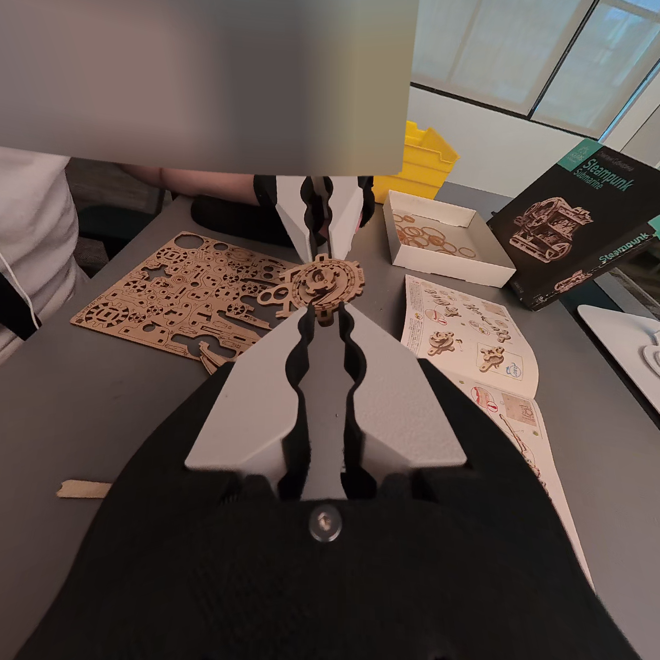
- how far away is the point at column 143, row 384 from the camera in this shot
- about 0.7 feet
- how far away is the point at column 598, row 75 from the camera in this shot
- about 7.2 feet
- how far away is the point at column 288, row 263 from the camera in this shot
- about 1.1 feet
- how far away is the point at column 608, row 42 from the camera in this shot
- about 6.8 feet
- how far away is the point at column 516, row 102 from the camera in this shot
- about 7.7 feet
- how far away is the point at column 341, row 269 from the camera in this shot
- about 0.5 feet
